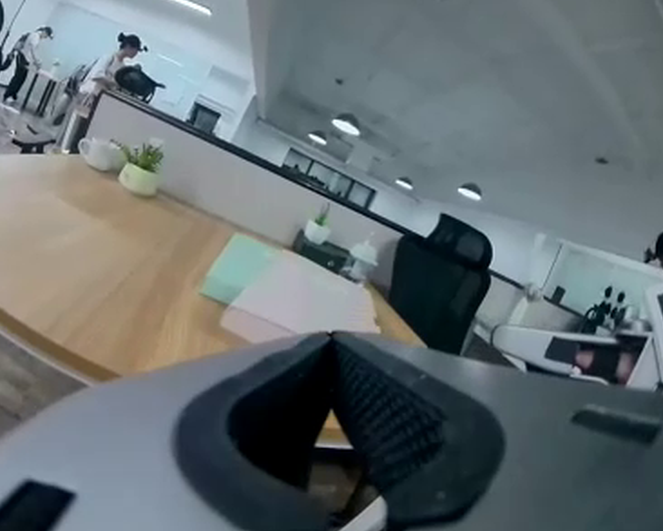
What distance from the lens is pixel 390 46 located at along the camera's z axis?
312.6cm

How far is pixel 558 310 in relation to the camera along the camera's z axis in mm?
1679

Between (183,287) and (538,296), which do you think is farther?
(538,296)

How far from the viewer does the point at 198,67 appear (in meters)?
3.88

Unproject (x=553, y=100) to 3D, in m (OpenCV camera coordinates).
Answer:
(3.090, -2.061, 2.648)

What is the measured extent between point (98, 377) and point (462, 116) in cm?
545.0

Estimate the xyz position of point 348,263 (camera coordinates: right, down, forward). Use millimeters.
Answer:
(60, -5, 954)

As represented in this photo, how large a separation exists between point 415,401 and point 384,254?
112.1cm

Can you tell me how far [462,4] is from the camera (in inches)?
75.09

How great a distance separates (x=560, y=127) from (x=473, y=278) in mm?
3975

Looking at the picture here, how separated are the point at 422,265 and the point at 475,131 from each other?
4.71m

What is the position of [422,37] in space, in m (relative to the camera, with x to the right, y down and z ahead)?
(1.260, -2.951, 2.688)

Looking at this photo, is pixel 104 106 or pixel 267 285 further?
pixel 104 106

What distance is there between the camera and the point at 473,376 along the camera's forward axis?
0.269 ft

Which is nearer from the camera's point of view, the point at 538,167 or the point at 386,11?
the point at 386,11

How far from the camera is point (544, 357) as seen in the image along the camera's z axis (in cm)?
16.1

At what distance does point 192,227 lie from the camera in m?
0.72

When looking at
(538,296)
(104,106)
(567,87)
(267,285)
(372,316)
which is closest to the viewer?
(267,285)

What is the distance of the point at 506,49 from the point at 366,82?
2.72 meters

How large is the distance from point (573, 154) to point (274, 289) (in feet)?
17.83

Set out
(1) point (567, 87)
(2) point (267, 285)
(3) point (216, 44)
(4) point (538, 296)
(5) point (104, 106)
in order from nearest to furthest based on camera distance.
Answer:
(2) point (267, 285), (5) point (104, 106), (4) point (538, 296), (1) point (567, 87), (3) point (216, 44)

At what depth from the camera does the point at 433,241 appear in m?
1.11

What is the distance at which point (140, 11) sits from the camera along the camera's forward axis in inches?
120.30
